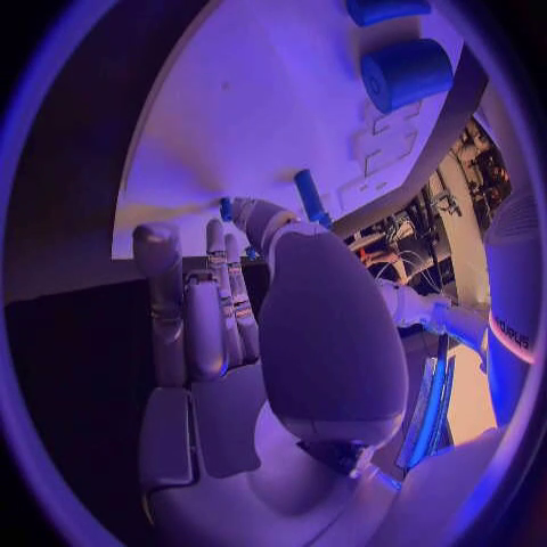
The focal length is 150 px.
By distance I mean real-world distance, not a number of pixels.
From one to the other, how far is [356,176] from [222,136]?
0.173 m

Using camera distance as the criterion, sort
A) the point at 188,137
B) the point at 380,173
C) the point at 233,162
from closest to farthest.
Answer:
the point at 188,137 → the point at 233,162 → the point at 380,173

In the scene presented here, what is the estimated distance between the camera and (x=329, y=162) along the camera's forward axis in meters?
0.126

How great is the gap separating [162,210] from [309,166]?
12.6 cm

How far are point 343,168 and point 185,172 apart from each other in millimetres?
154

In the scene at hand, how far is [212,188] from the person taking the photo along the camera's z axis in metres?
0.103

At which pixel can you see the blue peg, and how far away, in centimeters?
(310, 195), 11.7 centimeters

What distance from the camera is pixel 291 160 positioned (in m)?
0.107

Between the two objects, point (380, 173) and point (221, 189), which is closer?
point (221, 189)

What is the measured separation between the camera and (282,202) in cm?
16.5

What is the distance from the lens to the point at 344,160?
129mm

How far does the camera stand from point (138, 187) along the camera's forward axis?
0.067m

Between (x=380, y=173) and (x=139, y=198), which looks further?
(x=380, y=173)

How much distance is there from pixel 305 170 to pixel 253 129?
6.4cm

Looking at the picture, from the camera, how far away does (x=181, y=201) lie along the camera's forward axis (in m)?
0.098

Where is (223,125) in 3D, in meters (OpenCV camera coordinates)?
(-0.023, -0.061, 0.063)

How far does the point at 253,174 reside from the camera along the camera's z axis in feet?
0.356

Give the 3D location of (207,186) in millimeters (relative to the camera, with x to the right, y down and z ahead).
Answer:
(-44, -49, 98)
